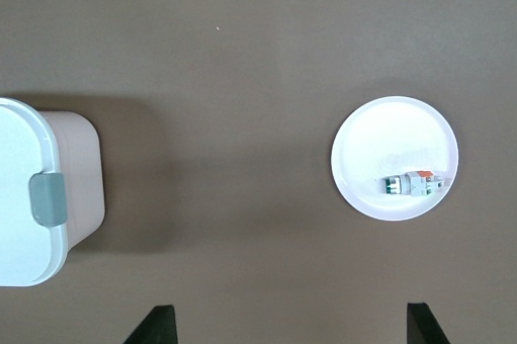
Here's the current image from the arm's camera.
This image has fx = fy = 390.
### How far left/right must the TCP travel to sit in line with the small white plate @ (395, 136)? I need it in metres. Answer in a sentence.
The lateral shift required before the jaws line up with the small white plate @ (395, 136) is 0.129 metres to the right.

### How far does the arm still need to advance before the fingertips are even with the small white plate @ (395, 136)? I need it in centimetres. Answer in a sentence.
The axial distance from the jaws to the small white plate @ (395, 136) is 42.6 centimetres.

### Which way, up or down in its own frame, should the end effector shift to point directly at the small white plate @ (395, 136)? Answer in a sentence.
In the gripper frame, the vertical direction toward the small white plate @ (395, 136) is up.

